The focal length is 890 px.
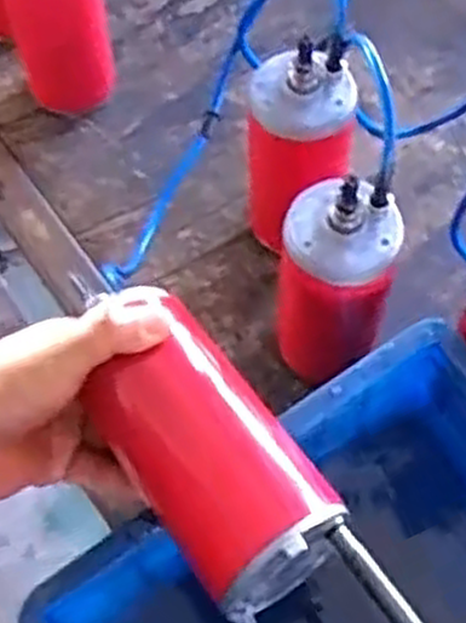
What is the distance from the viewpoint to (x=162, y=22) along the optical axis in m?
0.849

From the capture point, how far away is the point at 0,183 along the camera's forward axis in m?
0.758

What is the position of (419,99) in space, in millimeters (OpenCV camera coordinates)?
(175, -198, 812)

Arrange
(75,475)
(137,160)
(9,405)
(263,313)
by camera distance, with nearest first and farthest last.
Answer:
1. (9,405)
2. (75,475)
3. (263,313)
4. (137,160)

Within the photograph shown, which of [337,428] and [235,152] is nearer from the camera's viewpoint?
[337,428]

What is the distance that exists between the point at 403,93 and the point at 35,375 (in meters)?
0.492

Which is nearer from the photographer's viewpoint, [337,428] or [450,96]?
[337,428]

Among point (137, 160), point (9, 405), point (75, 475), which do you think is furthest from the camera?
point (137, 160)

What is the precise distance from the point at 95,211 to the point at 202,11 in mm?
243

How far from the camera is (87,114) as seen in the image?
0.799 m

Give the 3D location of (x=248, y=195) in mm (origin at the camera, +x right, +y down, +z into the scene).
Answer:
(14, -99, 756)

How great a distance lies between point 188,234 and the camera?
2.447ft

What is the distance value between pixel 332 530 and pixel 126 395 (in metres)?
0.128

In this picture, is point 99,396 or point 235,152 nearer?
point 99,396

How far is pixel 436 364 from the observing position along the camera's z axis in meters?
0.544

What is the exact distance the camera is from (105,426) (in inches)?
19.02

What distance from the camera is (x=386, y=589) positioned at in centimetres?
42.1

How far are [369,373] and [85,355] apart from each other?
177 mm

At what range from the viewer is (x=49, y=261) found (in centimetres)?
77.4

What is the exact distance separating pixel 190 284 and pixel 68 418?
240 millimetres

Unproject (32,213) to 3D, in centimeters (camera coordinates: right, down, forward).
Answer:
(-17.0, -8.3, 76.3)

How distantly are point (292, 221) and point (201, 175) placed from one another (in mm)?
244

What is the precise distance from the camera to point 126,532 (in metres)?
0.498
